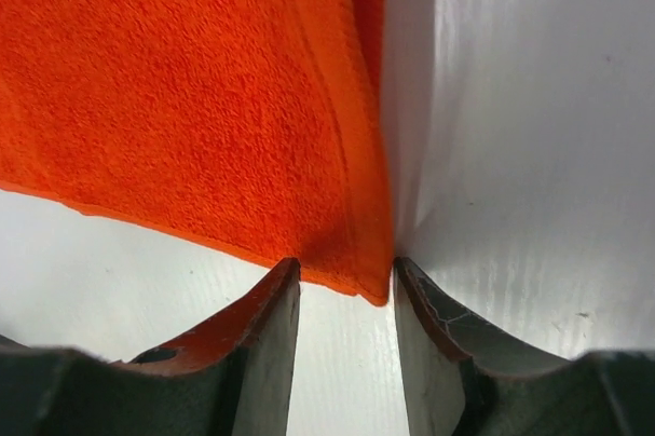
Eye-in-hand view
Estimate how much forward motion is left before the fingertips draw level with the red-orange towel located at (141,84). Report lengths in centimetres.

~4.9 cm

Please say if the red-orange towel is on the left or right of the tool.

Left

